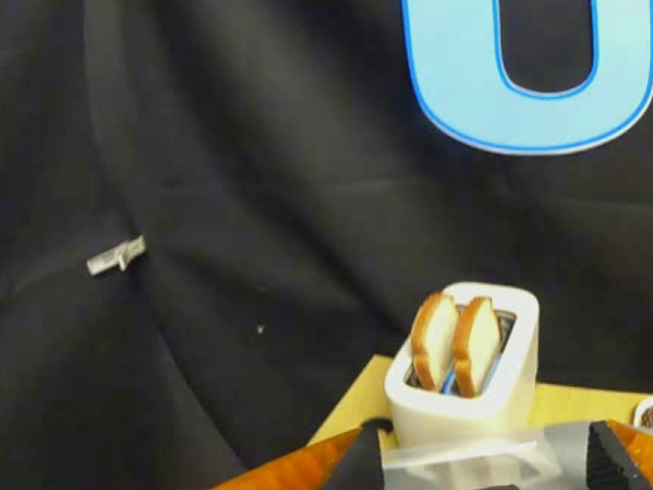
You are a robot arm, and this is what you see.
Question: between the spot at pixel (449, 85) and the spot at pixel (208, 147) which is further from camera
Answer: spot at pixel (208, 147)

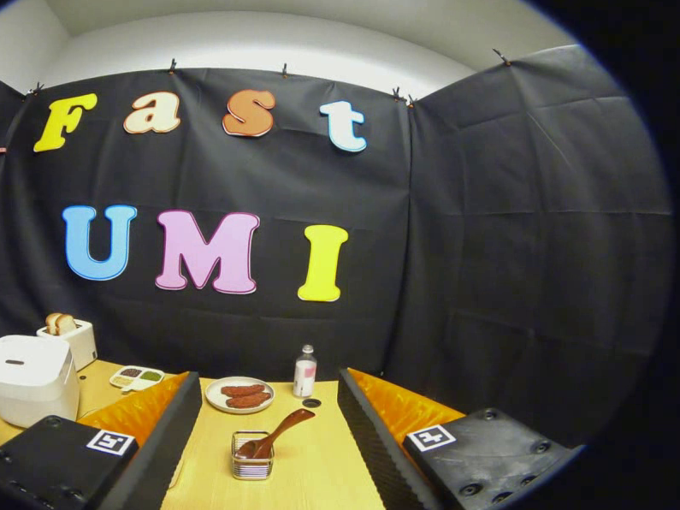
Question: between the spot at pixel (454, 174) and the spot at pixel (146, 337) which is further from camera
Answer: spot at pixel (454, 174)

